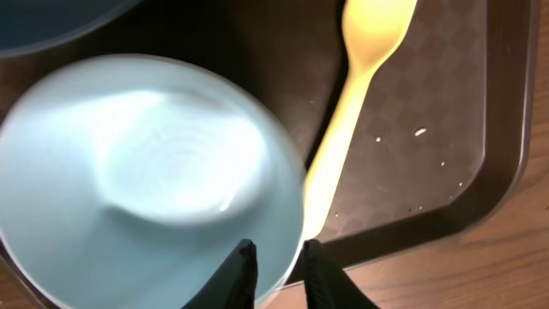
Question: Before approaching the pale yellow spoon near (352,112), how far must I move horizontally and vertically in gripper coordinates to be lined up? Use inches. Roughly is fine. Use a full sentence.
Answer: To line the gripper up with the pale yellow spoon near (352,112) in its own frame, it should move 2 inches to the right and 1 inch up.

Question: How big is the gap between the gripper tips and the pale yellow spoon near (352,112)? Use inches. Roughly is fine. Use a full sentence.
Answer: Right now, the pale yellow spoon near (352,112) is 3 inches from the gripper tips.

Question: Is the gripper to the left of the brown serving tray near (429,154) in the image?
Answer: yes

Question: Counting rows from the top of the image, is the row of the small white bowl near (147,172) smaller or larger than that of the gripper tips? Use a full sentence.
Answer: The row number is smaller for the small white bowl near (147,172).

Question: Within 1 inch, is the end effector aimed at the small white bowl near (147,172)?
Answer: no

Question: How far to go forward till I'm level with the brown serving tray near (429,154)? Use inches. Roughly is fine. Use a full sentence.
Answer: The approach-axis offset between the TCP and the brown serving tray near (429,154) is 3 inches.

